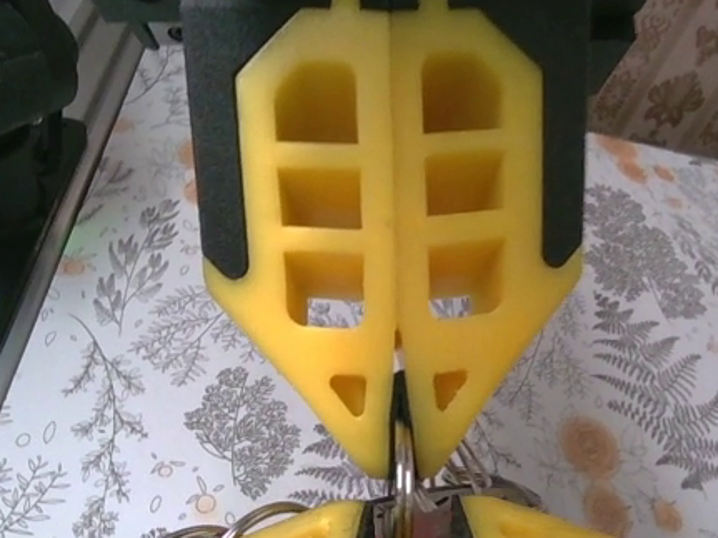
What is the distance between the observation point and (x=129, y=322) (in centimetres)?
37.3

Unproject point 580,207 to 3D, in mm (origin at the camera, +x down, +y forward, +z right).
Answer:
(-8, 87, 30)

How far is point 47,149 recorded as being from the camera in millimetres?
412

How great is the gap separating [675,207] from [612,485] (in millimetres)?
325

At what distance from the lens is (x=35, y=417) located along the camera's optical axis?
1.067 ft

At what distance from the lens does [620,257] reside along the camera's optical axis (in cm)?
51.8

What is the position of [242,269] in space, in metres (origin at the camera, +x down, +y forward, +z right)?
(0.000, 0.088, -0.015)

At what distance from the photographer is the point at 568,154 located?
0.284 feet

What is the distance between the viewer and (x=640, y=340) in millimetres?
457

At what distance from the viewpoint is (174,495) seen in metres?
0.313

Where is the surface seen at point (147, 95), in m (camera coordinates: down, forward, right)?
(-0.134, 0.517, -0.163)

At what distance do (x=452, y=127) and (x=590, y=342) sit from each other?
38.5 cm

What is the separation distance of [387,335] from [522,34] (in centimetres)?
4.4

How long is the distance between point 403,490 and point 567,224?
4.5 centimetres

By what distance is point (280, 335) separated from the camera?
0.293 feet

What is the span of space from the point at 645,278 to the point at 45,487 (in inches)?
17.10

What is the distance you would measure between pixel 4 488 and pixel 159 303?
0.410 feet

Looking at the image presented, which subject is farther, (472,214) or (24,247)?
(24,247)

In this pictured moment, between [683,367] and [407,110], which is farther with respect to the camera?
[683,367]

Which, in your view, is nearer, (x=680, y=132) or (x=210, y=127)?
(x=210, y=127)

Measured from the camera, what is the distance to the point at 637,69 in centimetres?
68.6

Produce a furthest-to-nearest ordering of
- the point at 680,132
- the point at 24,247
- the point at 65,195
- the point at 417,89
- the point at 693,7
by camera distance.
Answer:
the point at 680,132
the point at 693,7
the point at 65,195
the point at 24,247
the point at 417,89

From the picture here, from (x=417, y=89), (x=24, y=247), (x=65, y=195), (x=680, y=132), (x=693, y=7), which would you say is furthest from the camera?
(x=680, y=132)
